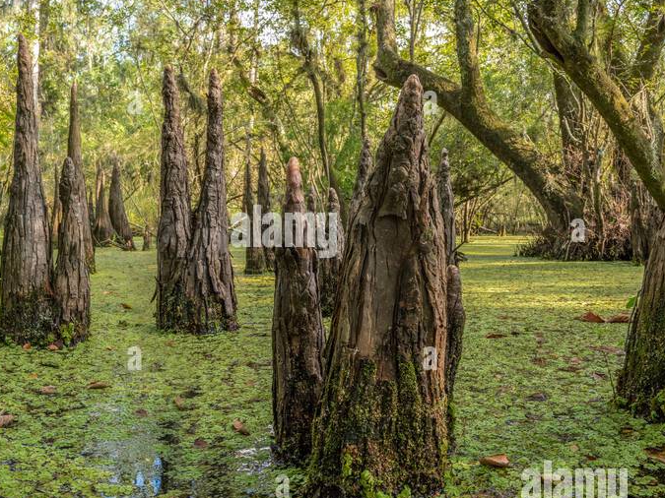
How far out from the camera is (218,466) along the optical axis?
2735 mm

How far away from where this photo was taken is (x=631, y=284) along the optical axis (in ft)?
27.8

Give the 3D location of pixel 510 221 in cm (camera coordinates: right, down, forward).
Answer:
(934, -139, 3578)

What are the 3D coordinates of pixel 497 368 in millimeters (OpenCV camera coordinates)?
(1062, 785, 4356)

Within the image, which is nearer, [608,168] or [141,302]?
[141,302]

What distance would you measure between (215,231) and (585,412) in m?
3.29

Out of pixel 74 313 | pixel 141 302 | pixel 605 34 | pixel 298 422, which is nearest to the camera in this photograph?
pixel 298 422

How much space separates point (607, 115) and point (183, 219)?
3.71 m

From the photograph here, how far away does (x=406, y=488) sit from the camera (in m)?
2.28

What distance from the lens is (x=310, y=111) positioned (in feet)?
73.7

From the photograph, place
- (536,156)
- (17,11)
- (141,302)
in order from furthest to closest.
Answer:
1. (17,11)
2. (536,156)
3. (141,302)

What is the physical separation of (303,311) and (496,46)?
1131cm

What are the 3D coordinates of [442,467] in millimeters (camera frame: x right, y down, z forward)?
(395, 797, 2393)

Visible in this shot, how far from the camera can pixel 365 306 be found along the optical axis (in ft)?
7.54

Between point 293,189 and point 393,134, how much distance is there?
1.87 ft

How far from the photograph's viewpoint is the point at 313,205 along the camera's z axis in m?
2.85

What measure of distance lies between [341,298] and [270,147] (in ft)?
67.5

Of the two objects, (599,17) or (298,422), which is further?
(599,17)

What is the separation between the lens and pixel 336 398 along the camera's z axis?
2.30 metres

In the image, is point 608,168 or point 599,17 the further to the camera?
point 608,168

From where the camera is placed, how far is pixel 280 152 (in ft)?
56.9

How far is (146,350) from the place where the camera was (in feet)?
16.6

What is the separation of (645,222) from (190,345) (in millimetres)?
8315
